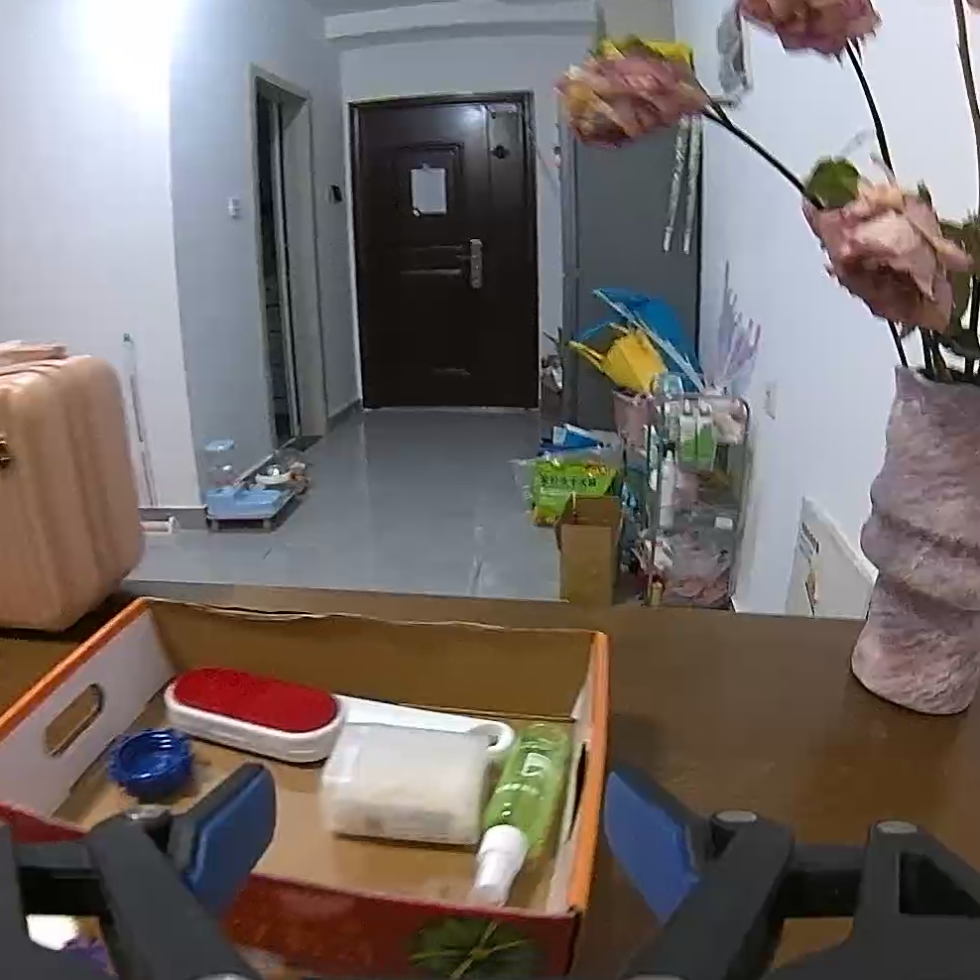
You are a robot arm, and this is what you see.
Which direction, right or left as seen in the image, should the green spray bottle located at [526, 797] be nudged to get it farther from the blue cap located at [154, 760]?
Answer:
right
If someone who confuses left with right were asked to point at the object on the right here, which would they point at, the red lint brush located at [255, 713] or the green spray bottle located at [526, 797]?
Answer:
the red lint brush
Which side should I shove the blue cap located at [154, 760] from, right or left, so it slides out of the frame across the closer side edge?
Answer:
right
